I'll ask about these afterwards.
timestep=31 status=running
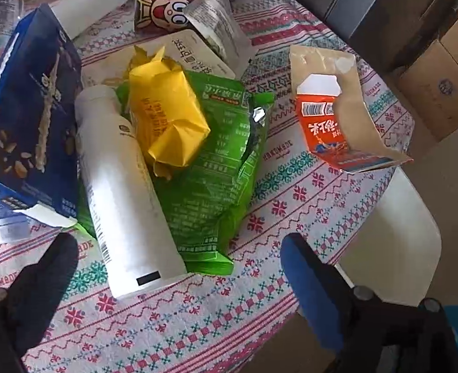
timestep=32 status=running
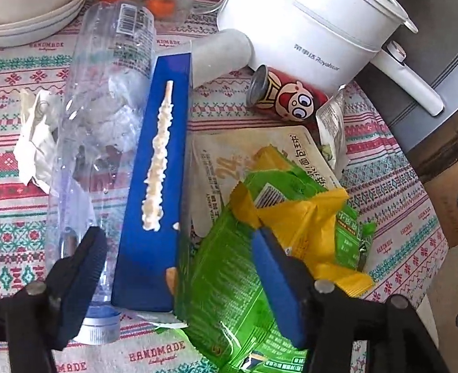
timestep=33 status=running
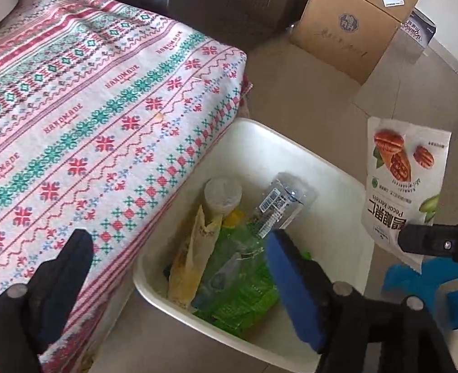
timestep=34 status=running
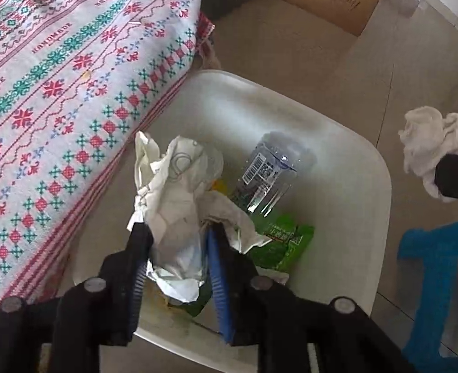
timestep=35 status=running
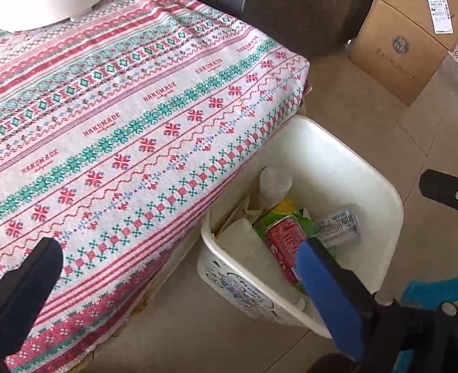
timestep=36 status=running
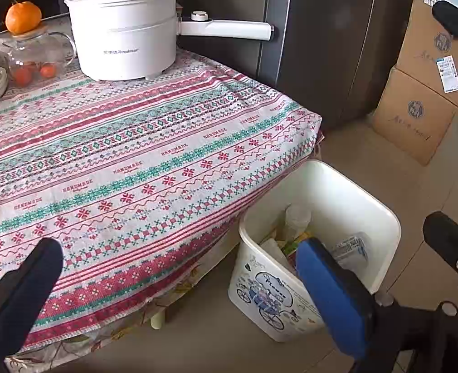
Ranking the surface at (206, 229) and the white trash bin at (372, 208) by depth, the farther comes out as the white trash bin at (372, 208).
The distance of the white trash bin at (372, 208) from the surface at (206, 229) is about 12.3 inches.
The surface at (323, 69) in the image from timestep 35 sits 34.8 inches from the camera.
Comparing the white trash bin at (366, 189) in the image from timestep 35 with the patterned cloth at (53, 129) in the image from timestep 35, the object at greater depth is the white trash bin.
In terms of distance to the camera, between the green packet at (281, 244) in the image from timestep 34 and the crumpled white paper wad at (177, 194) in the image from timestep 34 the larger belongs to the green packet.
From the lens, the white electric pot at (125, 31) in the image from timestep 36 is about 16.2 inches away.
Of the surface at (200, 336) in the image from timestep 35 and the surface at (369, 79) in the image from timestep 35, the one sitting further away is the surface at (369, 79) in the image from timestep 35.
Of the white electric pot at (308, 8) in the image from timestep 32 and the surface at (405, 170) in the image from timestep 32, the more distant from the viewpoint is the surface at (405, 170) in the image from timestep 32.
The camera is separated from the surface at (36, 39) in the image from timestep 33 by 9.4 inches.
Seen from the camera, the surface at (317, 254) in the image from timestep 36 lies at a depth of 4.0 inches.
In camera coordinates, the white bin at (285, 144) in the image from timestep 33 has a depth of 12.6 inches.
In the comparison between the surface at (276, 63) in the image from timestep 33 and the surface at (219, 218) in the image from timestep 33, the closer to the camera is the surface at (219, 218) in the image from timestep 33.
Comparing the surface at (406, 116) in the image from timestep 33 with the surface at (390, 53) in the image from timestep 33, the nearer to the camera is the surface at (406, 116) in the image from timestep 33.
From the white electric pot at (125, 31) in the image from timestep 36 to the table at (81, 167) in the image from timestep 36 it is 10.3 inches.
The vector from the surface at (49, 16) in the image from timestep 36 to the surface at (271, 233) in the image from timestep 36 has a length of 28.4 inches.
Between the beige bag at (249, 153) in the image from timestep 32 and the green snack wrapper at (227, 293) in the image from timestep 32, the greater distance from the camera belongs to the beige bag.
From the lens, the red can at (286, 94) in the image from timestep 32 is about 11.0 inches away.
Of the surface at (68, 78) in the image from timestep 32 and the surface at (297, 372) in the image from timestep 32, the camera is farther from the surface at (297, 372) in the image from timestep 32.
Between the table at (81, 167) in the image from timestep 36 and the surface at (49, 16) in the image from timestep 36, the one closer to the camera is the table at (81, 167) in the image from timestep 36.
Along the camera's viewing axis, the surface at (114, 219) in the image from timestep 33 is 6.9 inches out.
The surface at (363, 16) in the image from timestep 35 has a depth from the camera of 36.1 inches.
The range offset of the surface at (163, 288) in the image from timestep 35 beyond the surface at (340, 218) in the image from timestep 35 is 3.6 inches.
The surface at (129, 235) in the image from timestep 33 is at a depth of 6.9 inches.
